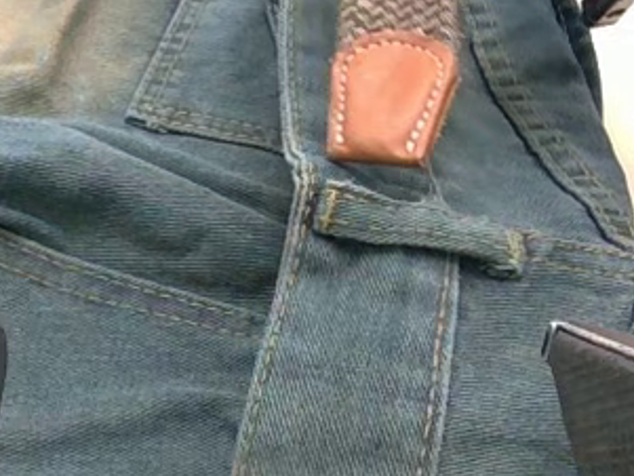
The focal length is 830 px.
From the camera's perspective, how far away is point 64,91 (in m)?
0.24

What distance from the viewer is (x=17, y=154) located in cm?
18.4

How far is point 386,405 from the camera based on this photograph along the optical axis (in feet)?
0.59

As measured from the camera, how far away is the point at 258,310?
0.20 metres

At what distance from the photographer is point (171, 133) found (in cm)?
23.8

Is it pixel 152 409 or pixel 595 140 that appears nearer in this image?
pixel 152 409

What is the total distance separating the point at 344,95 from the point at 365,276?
0.05m

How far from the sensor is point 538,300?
21.0cm

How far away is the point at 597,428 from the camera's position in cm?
9.6

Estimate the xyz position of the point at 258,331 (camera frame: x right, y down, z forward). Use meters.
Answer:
(-0.014, 0.023, 0.198)

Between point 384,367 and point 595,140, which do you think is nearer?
point 384,367

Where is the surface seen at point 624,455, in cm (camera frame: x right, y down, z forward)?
(3.2, 2.3, 9.0)

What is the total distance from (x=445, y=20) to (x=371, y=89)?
1.03 inches

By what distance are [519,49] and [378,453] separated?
0.521 ft

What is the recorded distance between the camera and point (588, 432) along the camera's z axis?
9.9cm

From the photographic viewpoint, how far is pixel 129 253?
0.662 feet

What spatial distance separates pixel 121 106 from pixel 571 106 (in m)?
0.14

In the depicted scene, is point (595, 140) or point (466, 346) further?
point (595, 140)

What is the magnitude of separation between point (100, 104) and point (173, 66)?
29 mm

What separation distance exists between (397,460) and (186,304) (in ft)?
0.21

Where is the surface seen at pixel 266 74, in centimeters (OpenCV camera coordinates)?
(-1.6, -5.1, 26.4)
